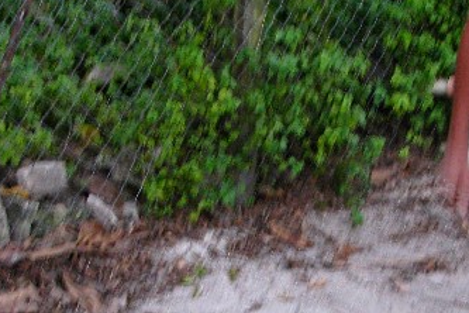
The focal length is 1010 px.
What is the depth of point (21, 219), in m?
5.223
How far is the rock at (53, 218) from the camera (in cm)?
530.1
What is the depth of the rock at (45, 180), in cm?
533.2
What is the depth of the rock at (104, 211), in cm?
539.8
